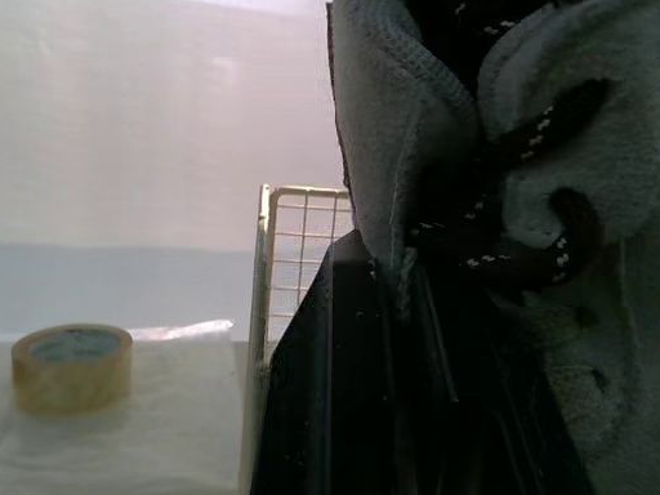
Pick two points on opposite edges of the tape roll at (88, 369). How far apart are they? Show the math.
Actual span ≈ 10.3 cm
Edge pixels: (12, 369), (130, 369)
Span in pixels = 130 − 12 = 118 px
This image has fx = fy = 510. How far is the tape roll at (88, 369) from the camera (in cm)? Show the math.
Depth = focal length × actual span / span in pixels = 510 × 10.3 / 118 = 44.5 cm
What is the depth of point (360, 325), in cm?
6.5
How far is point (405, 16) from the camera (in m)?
0.069
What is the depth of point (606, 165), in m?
0.062
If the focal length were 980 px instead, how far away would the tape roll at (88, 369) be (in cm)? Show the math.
Depth = focal length × actual span / span in pixels = 980 × 10.3 / 118 = 85.5 cm
